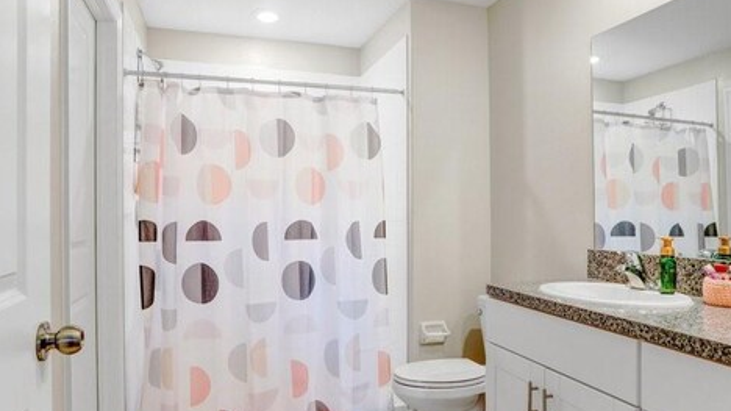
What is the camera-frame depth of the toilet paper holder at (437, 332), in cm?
288.8
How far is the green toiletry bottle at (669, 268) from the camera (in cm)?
191.9
